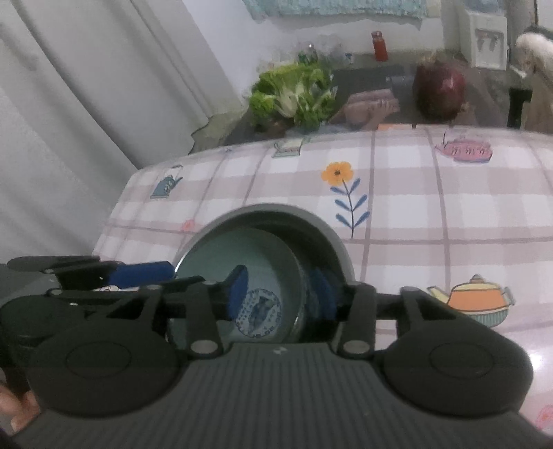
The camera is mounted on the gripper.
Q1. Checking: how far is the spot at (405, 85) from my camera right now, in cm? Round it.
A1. 43

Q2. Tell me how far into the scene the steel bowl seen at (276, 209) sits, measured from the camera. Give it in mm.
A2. 211

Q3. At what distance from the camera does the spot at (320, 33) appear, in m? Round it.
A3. 1.47

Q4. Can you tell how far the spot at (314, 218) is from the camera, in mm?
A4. 196

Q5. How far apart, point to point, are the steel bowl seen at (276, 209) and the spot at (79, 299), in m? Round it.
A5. 0.16

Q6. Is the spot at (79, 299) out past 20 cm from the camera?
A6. No.

